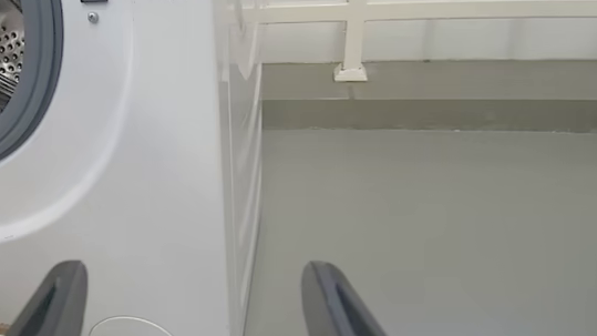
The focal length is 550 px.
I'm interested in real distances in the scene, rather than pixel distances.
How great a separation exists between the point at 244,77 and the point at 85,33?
0.655 feet

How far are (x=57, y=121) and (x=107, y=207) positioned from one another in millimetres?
86

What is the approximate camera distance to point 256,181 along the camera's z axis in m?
0.775

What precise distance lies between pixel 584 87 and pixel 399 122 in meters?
0.366

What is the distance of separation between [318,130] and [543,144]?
0.420m

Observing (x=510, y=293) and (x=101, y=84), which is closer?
(x=101, y=84)

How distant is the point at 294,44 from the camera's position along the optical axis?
126.3 centimetres

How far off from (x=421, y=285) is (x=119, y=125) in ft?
1.665

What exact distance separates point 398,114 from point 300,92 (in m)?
0.199

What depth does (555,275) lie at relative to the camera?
2.652 feet

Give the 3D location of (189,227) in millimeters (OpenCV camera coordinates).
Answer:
(-92, 52, 462)

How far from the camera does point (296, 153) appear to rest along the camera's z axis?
111.2cm

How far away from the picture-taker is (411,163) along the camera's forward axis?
107.6cm

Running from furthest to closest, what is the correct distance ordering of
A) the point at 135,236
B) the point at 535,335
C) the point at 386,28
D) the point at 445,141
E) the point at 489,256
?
1. the point at 386,28
2. the point at 445,141
3. the point at 489,256
4. the point at 535,335
5. the point at 135,236

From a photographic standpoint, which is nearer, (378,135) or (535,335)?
(535,335)

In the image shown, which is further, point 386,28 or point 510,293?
point 386,28

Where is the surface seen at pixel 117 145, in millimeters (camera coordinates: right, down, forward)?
(-144, -18, 424)

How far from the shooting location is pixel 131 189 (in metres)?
0.444

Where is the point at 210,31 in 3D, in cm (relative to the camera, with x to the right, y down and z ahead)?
(-6.1, -9.5, 38.1)

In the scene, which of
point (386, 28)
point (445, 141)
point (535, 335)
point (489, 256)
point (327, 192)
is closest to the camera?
point (535, 335)

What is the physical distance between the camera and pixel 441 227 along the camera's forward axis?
2.955ft

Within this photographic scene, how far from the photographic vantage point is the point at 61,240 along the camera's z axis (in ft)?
1.549

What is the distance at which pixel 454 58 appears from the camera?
53.64 inches
